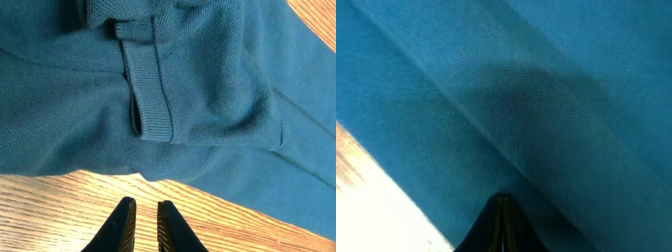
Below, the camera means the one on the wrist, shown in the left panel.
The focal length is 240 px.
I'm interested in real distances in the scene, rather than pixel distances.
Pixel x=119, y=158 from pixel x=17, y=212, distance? Approx. 7.4 centimeters.
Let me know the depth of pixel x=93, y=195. Approx. 16.5 centimeters.
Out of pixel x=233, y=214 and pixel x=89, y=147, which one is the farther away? Pixel x=233, y=214.
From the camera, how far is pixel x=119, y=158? Approx. 14.3 centimeters.
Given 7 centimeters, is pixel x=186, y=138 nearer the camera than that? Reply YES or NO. NO.
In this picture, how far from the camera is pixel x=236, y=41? Approx. 13.8 centimeters.
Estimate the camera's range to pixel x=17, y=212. Approx. 14.4 centimeters.
